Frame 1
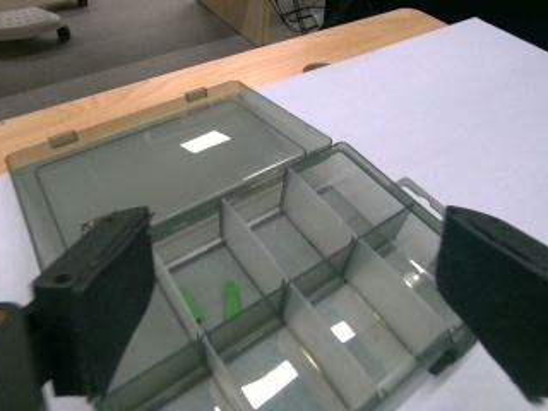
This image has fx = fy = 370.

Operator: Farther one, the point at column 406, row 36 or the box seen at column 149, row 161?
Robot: The point at column 406, row 36.
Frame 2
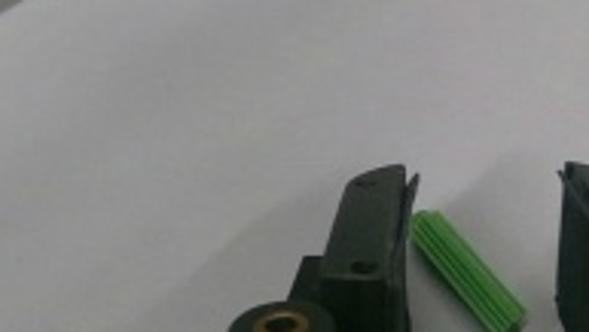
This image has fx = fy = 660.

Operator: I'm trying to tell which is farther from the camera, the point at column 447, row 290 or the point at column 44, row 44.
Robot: The point at column 44, row 44.
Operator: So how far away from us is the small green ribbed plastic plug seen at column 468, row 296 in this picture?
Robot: Approx. 10.8 cm.
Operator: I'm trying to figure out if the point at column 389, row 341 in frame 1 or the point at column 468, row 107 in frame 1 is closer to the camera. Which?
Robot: The point at column 389, row 341 in frame 1.
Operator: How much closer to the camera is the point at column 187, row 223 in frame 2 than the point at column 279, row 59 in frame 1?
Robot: 31.5 cm.
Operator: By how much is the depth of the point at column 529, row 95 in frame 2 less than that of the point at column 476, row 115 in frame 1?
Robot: 23.4 cm.
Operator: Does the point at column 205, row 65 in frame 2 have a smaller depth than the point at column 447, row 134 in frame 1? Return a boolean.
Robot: True
